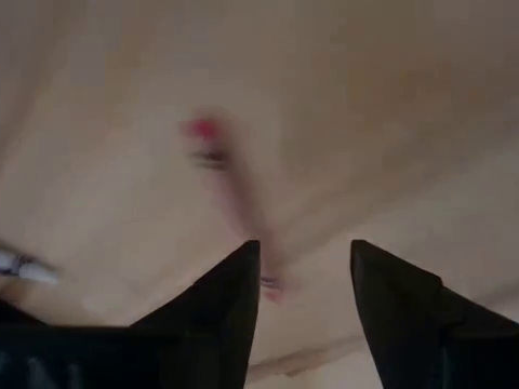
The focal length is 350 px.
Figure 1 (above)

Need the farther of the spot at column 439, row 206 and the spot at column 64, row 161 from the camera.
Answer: the spot at column 64, row 161
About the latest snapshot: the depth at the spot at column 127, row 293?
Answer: around 18 centimetres
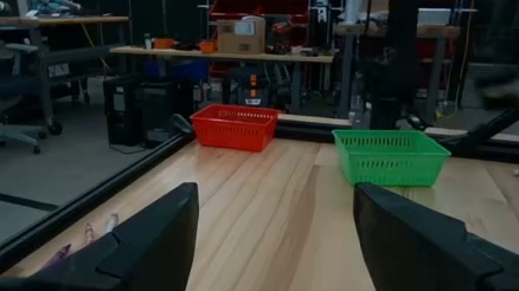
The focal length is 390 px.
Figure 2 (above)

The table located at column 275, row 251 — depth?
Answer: around 43 centimetres
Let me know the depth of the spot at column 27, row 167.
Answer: around 252 centimetres
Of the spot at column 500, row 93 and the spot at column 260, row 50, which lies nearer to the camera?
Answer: the spot at column 500, row 93
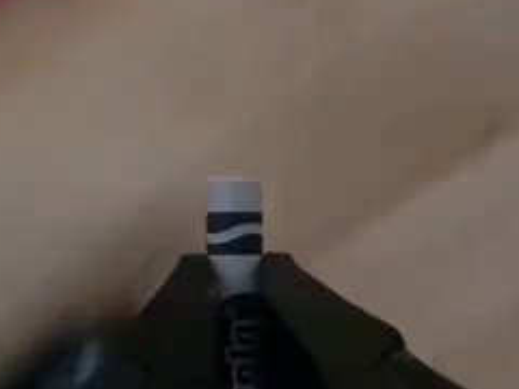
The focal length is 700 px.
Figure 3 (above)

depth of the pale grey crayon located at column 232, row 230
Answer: around 10 centimetres
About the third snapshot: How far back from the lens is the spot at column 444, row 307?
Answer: around 22 centimetres
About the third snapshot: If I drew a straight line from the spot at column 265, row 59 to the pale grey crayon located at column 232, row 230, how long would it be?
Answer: around 12 centimetres
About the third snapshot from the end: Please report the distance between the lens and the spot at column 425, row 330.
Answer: around 6 centimetres
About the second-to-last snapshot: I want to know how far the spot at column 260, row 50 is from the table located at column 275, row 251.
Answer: around 229 centimetres
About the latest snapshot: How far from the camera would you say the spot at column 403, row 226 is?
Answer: around 22 centimetres
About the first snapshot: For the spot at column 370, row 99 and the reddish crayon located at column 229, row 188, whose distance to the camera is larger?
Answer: the reddish crayon located at column 229, row 188
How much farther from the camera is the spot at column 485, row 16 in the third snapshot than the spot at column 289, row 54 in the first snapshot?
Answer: 10 centimetres
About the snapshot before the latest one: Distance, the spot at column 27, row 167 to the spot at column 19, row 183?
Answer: around 27 centimetres
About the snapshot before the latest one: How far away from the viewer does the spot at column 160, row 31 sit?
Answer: around 370 centimetres
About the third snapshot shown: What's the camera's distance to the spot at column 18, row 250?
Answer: around 23 centimetres
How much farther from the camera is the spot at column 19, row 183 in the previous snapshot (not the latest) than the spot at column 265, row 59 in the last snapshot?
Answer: 208 centimetres
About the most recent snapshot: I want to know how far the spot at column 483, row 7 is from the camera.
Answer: around 19 centimetres
